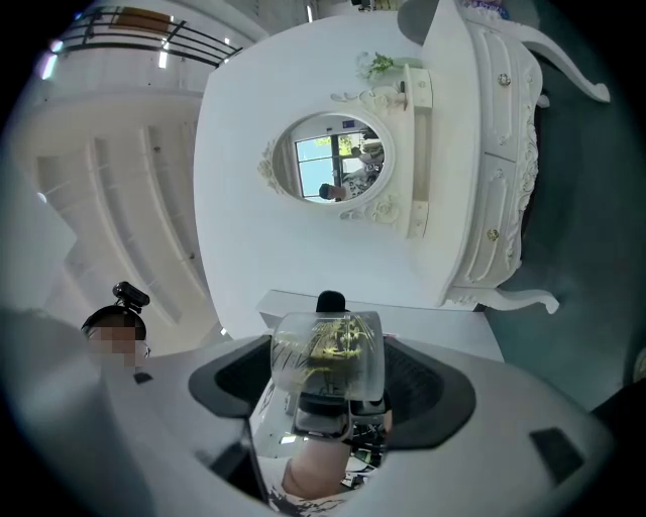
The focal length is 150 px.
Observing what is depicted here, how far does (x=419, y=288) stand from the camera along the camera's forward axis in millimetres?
956

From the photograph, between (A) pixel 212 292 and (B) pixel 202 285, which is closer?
(A) pixel 212 292

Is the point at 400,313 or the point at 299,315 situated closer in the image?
the point at 299,315

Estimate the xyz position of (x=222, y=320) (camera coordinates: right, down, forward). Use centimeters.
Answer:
(-195.4, 118.0, 249.7)

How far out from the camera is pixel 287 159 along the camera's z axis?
74.8 cm

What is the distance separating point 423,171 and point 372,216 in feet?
1.090

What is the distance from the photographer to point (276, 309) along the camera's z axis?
1237 mm

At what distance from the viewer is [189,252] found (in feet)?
12.769

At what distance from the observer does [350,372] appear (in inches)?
3.23

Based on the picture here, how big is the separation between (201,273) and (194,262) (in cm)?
43.6

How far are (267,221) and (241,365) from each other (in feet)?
3.468

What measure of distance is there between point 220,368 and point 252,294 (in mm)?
1738

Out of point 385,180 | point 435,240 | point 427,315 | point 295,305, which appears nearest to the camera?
point 435,240

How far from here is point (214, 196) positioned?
1035 millimetres

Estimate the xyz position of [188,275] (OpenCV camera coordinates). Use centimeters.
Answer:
(-449.2, 52.4, 403.6)

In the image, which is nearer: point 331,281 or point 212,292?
point 331,281

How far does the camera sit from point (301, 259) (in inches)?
43.75

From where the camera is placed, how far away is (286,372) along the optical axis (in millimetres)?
88

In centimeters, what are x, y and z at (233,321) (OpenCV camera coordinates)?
(-155.7, 107.3, 229.0)

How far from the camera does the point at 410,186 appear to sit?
541 mm

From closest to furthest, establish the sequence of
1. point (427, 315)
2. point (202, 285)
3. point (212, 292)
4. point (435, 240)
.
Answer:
point (435, 240) → point (427, 315) → point (212, 292) → point (202, 285)

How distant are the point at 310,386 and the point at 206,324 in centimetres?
633.2

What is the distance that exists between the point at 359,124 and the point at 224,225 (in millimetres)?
1239
